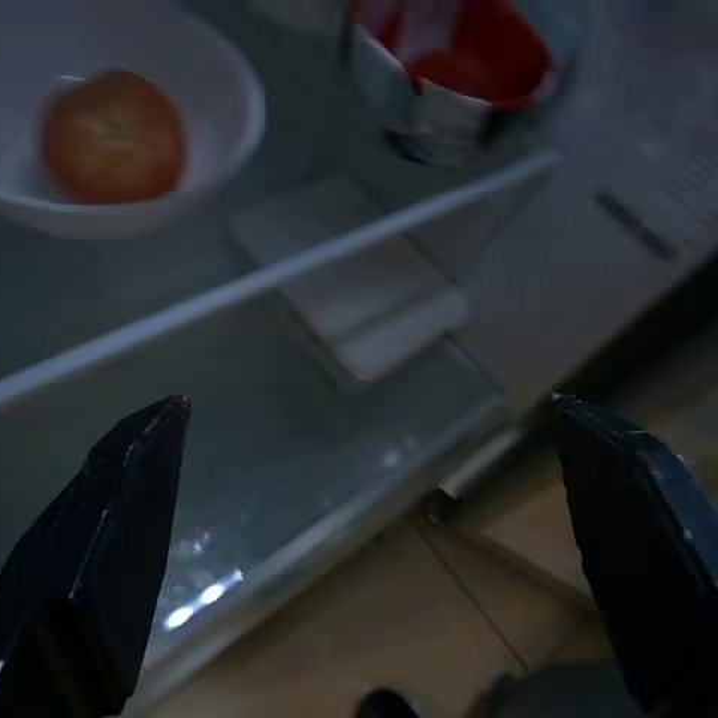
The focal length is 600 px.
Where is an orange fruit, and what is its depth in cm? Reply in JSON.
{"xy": [112, 136], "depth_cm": 27.0}
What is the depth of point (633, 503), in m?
0.08
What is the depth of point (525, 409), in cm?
55.1
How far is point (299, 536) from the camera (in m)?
0.44
